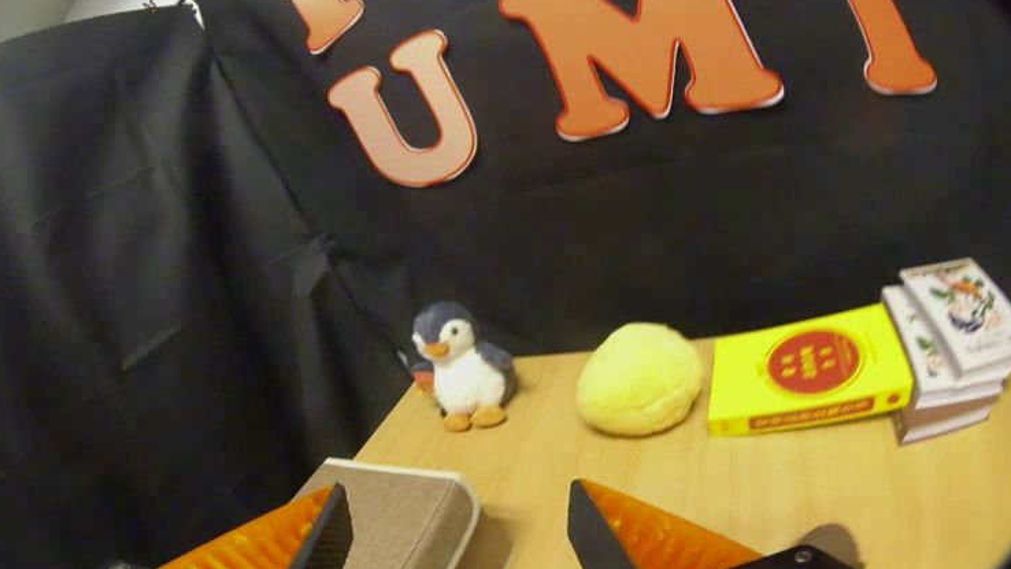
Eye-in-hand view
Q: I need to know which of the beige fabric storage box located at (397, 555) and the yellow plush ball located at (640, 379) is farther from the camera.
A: The yellow plush ball
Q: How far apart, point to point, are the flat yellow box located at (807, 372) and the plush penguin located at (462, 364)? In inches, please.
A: 20.3 inches
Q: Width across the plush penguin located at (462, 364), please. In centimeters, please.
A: 12.6 centimeters
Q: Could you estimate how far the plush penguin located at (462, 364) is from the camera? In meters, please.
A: 0.704 meters
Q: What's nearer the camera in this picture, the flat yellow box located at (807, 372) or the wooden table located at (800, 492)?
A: The wooden table
